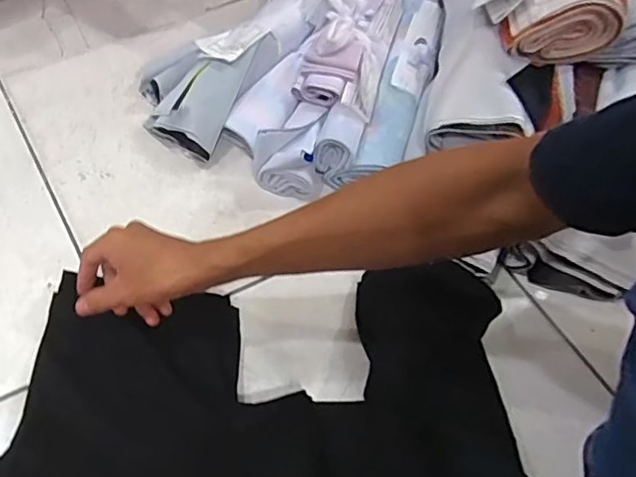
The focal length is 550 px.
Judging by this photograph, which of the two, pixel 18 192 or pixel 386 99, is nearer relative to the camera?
pixel 18 192

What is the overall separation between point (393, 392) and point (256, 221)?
22.7 centimetres

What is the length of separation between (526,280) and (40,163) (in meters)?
0.553

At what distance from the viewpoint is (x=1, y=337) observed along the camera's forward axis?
1.573 ft

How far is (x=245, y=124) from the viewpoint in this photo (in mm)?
631

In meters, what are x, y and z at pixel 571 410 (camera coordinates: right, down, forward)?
(0.226, 0.164, 0.569)

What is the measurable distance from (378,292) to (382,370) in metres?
0.081

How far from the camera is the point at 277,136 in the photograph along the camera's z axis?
0.606 m

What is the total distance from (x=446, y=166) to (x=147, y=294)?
247 millimetres

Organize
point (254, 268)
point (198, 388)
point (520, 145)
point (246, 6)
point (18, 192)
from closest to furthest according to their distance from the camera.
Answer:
1. point (520, 145)
2. point (254, 268)
3. point (198, 388)
4. point (18, 192)
5. point (246, 6)

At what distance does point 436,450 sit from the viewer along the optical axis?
0.505 m

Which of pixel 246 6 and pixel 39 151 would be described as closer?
pixel 39 151

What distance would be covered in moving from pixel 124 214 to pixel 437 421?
1.230 feet

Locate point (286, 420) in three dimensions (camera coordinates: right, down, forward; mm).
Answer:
(-32, 169, 505)

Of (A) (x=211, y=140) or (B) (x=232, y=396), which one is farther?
(A) (x=211, y=140)

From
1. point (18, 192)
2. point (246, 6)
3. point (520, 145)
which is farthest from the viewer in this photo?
point (246, 6)

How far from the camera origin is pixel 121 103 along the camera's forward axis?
2.231 ft

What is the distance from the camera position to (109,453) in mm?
441

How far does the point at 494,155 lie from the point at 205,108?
33.4 cm

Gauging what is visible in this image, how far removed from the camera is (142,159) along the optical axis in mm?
636

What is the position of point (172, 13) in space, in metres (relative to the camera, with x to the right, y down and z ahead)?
(-0.212, -0.318, 0.780)

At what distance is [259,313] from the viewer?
0.559 meters

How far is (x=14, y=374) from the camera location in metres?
0.464
